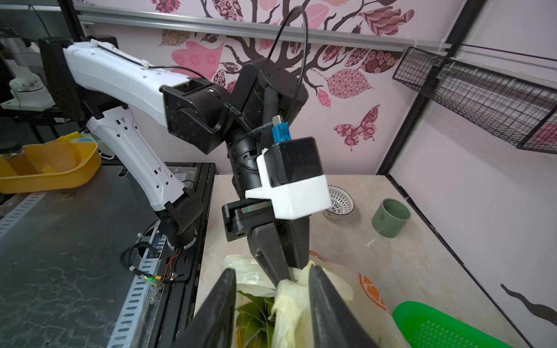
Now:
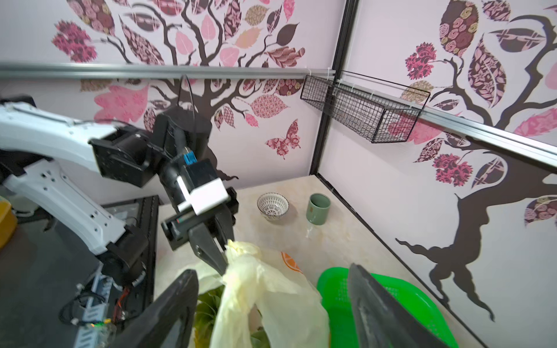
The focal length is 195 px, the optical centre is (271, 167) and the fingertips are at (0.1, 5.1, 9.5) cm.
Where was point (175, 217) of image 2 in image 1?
[240, 204]
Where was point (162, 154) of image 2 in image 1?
[239, 119]
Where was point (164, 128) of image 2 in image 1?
[249, 86]
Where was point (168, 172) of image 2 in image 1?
[240, 143]
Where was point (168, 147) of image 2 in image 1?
[248, 111]
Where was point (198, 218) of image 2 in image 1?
[269, 216]
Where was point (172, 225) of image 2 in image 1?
[235, 214]
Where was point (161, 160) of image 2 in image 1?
[232, 125]
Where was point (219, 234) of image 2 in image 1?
[287, 239]
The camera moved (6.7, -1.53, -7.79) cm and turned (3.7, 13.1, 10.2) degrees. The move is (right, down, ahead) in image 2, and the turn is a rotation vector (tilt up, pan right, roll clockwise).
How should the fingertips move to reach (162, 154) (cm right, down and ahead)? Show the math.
Same point in image 1: (239, 119)
Lens distortion: small
Without the rotation = (239, 119) rotated by (-3.7, -13.1, -10.2) degrees = (184, 140)
Disparity in x = 184 − 162 = 22 px
Pixels from centre = 184 − 271 = -87 px
Depth = (focal length × move right − pixels from centre × move ahead) / disparity = (195 × 6.7 − (-87) × (-7.79)) / 22 = (1306.5 − 677.73) / 22 = 628.77 / 22 = 28.6 cm
Right of the camera = (x − centre x) × depth / focal length = (162 − 271) × 28.6 / 195 = -16.0 cm
Down from the camera = (y − centre y) × depth / focal length = (154 − 167) × 28.6 / 195 = -1.9 cm
From the fingertips = (right, down, depth) − fingertips = (-16.0, -1.9, 28.6) − (0.1, 5.1, 9.5) = (-16.1, -7.0, 19.1) cm
Would the fingertips close on that exact spot? no
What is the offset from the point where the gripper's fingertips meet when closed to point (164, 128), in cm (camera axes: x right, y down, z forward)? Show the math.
Same point in image 1: (249, 86)
Lens distortion: small
Without the rotation = (249, 86) rotated by (-3.7, -13.1, -10.2) degrees = (189, 105)
Disparity in x = 189 − 164 = 25 px
Pixels from centre = 189 − 271 = -82 px
Depth = (focal length × move right − pixels from centre × move ahead) / disparity = (195 × 6.7 − (-82) × (-7.79)) / 25 = (1306.5 − 638.78) / 25 = 667.72 / 25 = 26.7 cm
Right of the camera ≈ -14.6 cm
Down from the camera ≈ -5.0 cm
From the fingertips = (right, down, depth) − fingertips = (-14.6, -5.0, 26.7) − (0.1, 5.1, 9.5) = (-14.7, -10.1, 17.2) cm
Would the fingertips close on that exact spot? no
